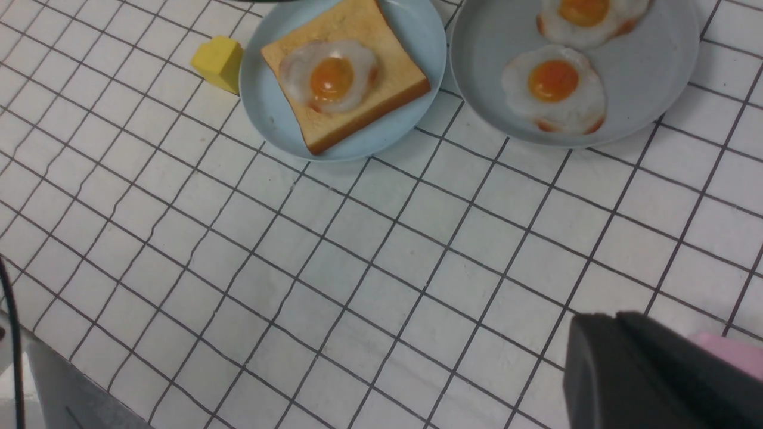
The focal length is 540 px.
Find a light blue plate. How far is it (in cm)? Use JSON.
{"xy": [380, 133], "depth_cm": 46.2}
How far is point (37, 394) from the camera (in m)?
0.46
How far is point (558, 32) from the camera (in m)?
0.45
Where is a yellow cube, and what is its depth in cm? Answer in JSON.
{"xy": [216, 61], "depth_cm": 48.3}
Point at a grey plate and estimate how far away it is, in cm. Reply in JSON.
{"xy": [645, 60], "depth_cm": 42.7}
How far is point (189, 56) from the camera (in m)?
0.54
